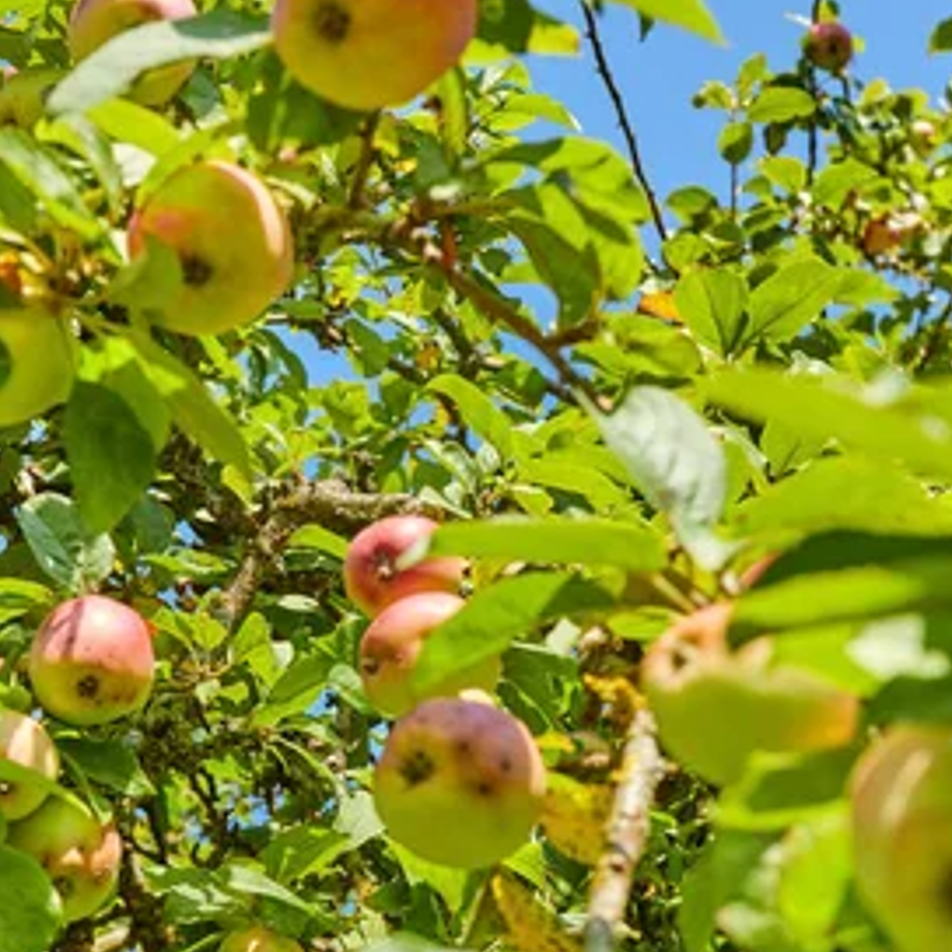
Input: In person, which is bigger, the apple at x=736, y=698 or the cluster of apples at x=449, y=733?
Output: The cluster of apples.
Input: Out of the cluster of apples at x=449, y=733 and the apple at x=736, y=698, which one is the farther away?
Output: The cluster of apples.
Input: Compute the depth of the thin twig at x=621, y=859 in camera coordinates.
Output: 29.3 inches.
